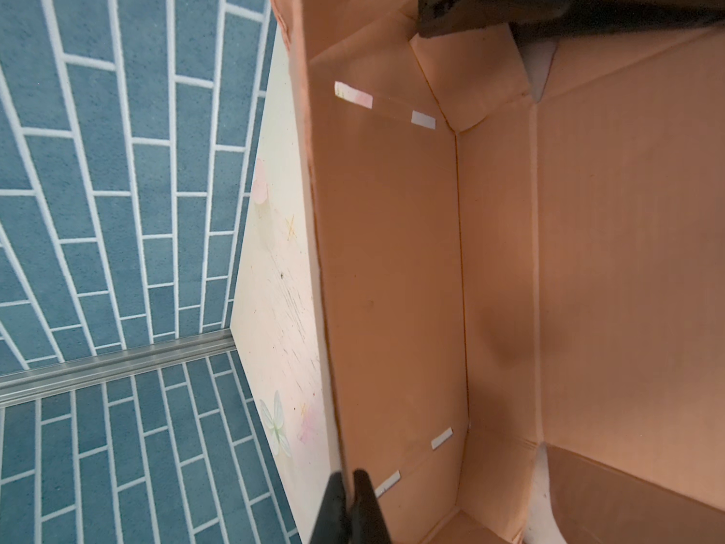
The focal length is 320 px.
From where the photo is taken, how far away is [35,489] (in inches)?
15.79

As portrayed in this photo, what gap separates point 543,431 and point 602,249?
0.081 m

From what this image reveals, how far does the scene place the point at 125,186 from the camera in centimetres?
36.1

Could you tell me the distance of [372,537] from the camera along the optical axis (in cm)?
6.5

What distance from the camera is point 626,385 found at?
0.415ft

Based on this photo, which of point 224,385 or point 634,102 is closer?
point 634,102

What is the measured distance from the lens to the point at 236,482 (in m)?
0.496

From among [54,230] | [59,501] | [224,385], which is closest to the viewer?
[54,230]

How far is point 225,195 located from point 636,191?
16.77 inches

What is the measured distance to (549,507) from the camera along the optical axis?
0.151 meters

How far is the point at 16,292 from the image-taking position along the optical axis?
0.377 meters

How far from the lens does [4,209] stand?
315 mm

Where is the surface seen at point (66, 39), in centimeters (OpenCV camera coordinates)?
(-23.8, -17.5, 26.4)

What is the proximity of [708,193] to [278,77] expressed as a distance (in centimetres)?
33.3

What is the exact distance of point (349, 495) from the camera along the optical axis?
7.8 centimetres

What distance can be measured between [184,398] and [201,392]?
0.029m

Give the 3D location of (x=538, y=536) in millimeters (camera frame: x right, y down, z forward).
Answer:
(86, 121, 155)

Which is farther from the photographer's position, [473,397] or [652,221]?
[473,397]

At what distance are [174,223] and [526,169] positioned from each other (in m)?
0.423

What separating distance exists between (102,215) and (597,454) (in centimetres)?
48.3

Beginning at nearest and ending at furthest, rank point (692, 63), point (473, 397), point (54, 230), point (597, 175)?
point (692, 63), point (597, 175), point (473, 397), point (54, 230)

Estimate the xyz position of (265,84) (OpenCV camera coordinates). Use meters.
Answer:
(-0.108, -0.190, 0.366)

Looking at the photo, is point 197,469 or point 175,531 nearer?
point 175,531
